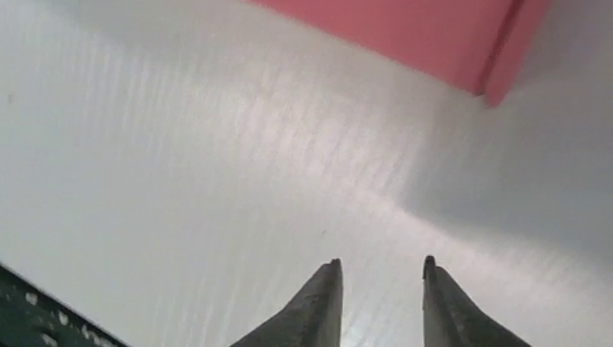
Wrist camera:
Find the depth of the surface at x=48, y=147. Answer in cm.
It's 23.3 cm away.

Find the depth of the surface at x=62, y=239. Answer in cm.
It's 24.7 cm away.

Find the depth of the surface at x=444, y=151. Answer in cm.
It's 16.0 cm away.

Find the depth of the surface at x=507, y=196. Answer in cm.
It's 15.5 cm away.

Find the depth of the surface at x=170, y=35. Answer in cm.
It's 19.2 cm away.

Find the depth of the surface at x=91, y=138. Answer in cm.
It's 22.2 cm away.

